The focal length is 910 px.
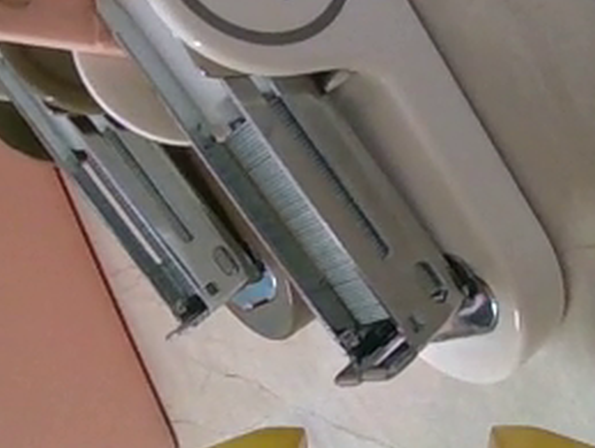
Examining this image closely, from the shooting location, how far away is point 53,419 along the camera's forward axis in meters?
0.219

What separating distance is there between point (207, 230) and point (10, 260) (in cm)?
9.0

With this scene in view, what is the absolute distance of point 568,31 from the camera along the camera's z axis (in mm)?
81

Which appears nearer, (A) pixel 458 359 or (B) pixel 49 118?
(A) pixel 458 359

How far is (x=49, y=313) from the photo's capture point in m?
0.216

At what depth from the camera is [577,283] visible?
0.097m

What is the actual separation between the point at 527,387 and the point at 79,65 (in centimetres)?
6.7

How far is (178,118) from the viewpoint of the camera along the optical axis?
0.102m

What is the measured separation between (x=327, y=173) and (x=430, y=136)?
0.011m

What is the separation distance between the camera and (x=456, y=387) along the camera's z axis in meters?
0.127

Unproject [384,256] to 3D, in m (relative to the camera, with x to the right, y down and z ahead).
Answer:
(0.009, 0.003, 0.095)

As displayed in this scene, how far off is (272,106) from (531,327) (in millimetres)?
37

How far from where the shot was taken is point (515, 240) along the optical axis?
0.310ft

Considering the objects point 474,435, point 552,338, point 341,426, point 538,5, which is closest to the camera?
point 538,5

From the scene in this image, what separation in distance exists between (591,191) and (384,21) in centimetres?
2.7

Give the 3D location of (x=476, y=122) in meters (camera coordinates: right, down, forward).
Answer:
(0.019, -0.011, 0.095)

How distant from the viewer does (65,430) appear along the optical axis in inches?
8.70

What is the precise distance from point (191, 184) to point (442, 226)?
48mm

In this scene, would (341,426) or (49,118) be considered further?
(341,426)

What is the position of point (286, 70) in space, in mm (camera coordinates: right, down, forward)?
(-1, -15, 87)

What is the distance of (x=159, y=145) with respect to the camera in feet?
0.434

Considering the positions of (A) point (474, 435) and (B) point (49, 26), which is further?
(A) point (474, 435)

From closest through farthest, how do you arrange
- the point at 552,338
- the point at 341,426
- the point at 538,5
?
the point at 538,5, the point at 552,338, the point at 341,426
